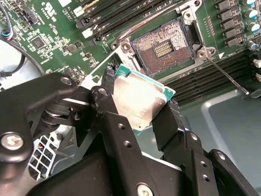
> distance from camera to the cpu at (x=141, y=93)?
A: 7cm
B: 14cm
B
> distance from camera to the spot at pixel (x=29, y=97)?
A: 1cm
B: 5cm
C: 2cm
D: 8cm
D
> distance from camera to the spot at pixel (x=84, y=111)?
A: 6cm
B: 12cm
B
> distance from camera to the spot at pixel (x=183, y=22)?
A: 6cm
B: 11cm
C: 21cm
C
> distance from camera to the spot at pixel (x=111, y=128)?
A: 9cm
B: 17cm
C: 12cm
A
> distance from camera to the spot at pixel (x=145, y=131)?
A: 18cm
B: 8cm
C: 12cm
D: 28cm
D
